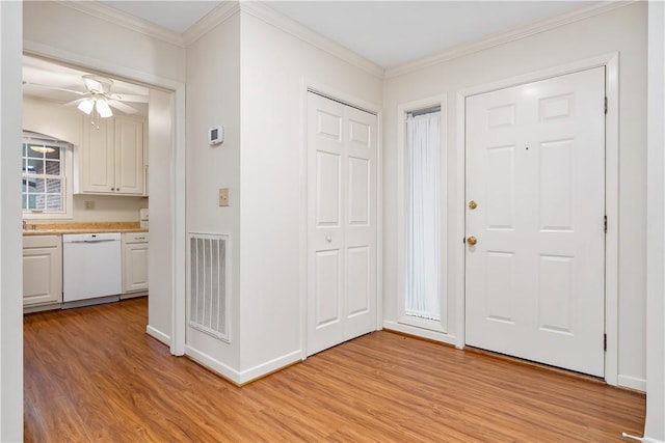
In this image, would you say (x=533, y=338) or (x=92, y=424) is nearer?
(x=92, y=424)

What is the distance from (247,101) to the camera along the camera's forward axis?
2.39 metres

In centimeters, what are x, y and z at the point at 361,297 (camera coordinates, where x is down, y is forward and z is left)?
(69, 333, -26)

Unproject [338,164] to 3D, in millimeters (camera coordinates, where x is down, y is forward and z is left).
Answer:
(-479, 3078, -48)

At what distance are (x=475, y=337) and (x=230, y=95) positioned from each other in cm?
260

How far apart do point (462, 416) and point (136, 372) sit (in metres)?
2.11

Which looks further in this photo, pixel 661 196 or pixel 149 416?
pixel 149 416

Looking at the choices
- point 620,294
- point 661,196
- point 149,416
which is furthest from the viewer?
point 620,294

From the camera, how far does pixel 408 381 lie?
7.93ft

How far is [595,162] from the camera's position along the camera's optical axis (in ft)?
7.92

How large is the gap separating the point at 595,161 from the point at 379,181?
168 centimetres

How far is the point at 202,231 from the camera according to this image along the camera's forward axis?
8.81 ft

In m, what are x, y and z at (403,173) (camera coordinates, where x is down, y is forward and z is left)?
(-0.45, 3.43, -0.66)

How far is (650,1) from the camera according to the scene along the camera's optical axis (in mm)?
1690

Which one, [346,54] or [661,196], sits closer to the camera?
[661,196]

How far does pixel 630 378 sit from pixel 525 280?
2.66 feet

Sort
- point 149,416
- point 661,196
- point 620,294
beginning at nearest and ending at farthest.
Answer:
1. point 661,196
2. point 149,416
3. point 620,294

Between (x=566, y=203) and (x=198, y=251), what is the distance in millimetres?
2637

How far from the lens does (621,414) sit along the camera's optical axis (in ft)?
6.58

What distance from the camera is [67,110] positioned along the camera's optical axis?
4648mm

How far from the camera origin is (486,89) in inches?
113

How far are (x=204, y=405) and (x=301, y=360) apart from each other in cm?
81

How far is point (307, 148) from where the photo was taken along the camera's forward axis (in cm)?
280
